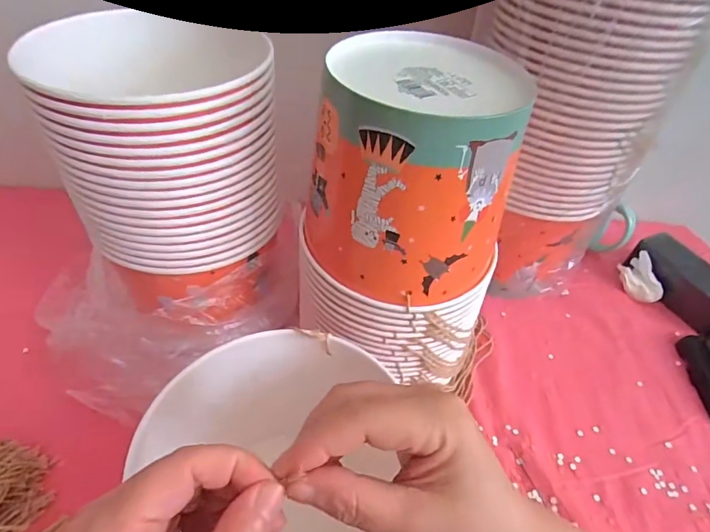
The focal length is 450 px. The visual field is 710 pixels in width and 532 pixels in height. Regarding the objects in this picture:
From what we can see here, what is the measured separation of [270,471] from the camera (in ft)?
0.607

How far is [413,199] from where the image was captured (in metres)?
0.260

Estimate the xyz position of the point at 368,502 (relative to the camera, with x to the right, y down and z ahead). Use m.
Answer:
(0.006, 0.094, 0.178)

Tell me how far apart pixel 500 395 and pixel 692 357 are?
224 mm

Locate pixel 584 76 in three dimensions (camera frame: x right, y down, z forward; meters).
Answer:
(0.173, -0.142, 0.332)

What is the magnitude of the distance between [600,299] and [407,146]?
1.365 ft

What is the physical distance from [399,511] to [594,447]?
0.316 meters

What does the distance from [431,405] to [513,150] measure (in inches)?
6.38

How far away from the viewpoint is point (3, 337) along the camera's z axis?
44.4cm

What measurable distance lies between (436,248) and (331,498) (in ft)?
0.524

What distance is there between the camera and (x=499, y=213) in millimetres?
300

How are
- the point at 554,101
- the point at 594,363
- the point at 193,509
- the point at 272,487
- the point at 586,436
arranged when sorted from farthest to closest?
the point at 594,363 > the point at 586,436 > the point at 554,101 > the point at 193,509 > the point at 272,487

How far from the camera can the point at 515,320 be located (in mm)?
511

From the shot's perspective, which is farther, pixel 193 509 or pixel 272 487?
pixel 193 509

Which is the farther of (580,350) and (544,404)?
(580,350)

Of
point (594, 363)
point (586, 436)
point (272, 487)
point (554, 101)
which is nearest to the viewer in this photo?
point (272, 487)

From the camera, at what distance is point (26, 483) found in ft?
1.121

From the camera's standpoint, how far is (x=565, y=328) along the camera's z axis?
19.91 inches

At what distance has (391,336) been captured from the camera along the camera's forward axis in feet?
1.091

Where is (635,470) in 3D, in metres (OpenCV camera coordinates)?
(0.254, 0.185, 0.398)

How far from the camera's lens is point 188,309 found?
36.2 cm

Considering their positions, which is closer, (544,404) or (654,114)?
(654,114)

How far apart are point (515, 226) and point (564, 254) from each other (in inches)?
3.17
